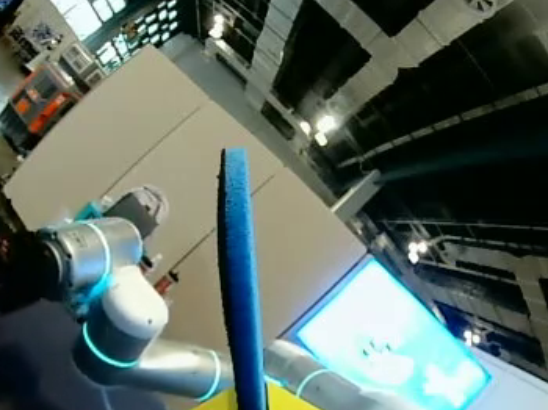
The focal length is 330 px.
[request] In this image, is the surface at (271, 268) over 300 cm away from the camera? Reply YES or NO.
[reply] NO
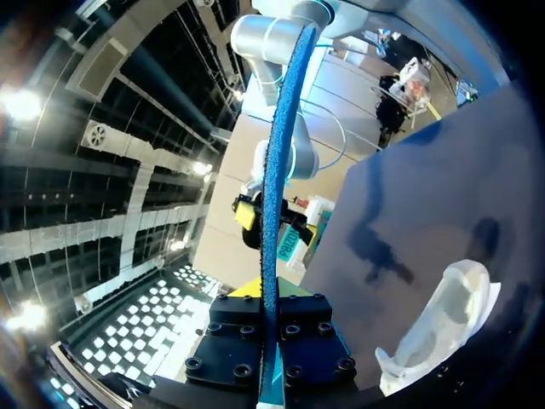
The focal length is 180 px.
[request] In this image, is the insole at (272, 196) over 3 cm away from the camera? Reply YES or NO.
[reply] YES
